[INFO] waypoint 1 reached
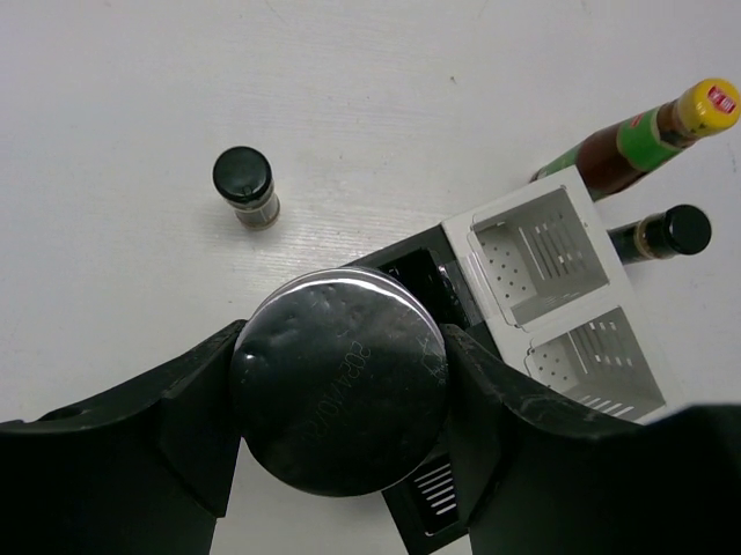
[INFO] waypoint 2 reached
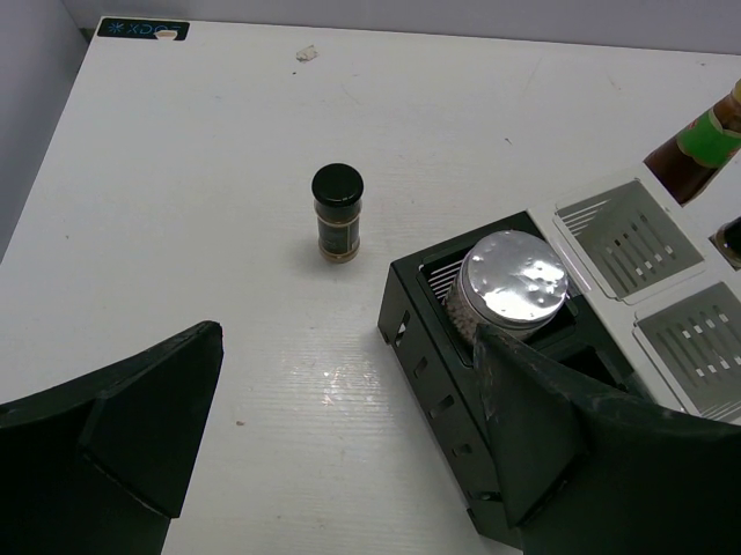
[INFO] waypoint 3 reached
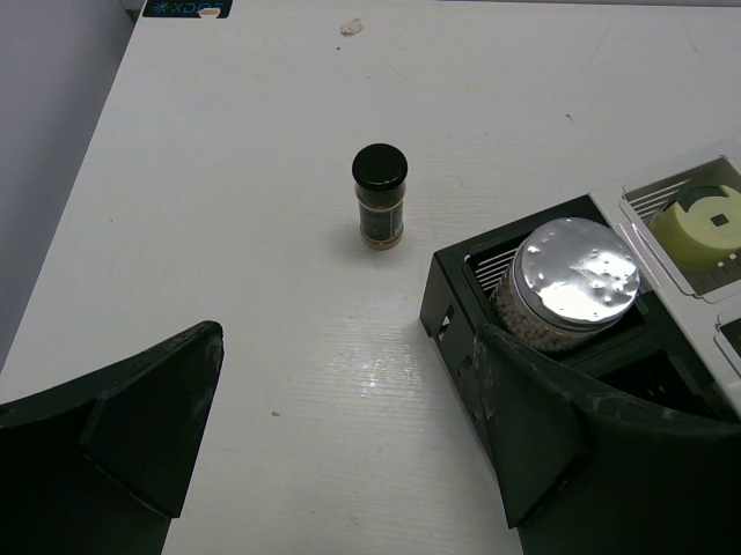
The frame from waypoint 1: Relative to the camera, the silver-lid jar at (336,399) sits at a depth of 11.5 centimetres.
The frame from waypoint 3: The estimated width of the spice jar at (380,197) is 3.5 centimetres.
